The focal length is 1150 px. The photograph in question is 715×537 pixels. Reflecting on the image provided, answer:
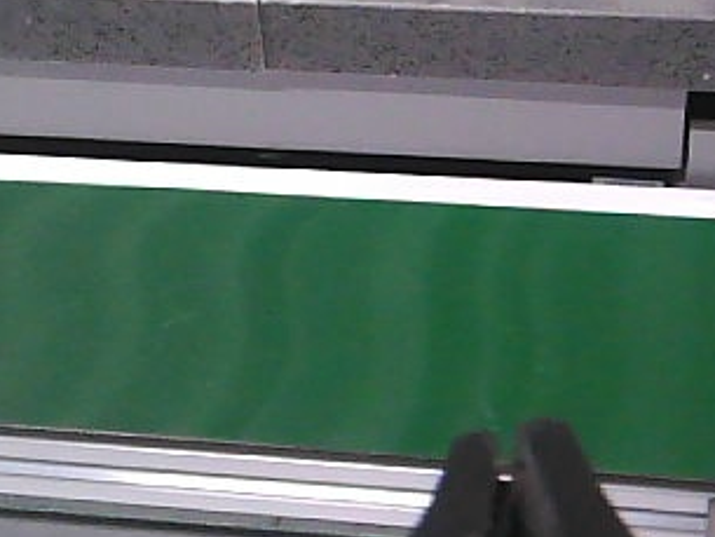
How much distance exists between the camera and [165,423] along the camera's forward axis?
32.6 centimetres

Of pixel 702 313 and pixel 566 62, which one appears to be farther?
pixel 566 62

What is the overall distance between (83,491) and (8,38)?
387 mm

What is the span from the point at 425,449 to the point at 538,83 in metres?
0.31

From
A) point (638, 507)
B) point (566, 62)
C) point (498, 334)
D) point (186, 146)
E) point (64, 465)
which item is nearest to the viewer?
point (638, 507)

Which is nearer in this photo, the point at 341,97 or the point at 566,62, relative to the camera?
the point at 566,62

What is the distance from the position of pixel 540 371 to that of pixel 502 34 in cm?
27.4

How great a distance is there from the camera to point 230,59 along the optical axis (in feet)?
2.00

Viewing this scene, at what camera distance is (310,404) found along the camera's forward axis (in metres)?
0.33

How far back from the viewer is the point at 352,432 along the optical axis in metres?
0.32

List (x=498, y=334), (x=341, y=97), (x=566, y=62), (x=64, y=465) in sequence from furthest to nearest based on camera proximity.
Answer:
(x=341, y=97) → (x=566, y=62) → (x=498, y=334) → (x=64, y=465)

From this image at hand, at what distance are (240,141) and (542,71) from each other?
0.585 ft

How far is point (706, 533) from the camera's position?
29.0 centimetres

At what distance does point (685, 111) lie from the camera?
1.893 ft

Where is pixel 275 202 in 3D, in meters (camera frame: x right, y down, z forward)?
(-0.031, -0.025, 0.440)

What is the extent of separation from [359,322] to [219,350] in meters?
0.04

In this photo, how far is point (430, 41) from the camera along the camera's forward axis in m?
0.58

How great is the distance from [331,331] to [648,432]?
0.342 ft

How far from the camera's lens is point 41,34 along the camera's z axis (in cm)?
64.0

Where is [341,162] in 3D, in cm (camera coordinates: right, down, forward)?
(-0.9, -5.8, 64.2)

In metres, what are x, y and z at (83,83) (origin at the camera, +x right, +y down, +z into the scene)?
(-0.149, -0.102, 0.653)

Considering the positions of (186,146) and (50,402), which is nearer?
(50,402)

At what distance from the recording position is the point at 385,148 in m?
0.63
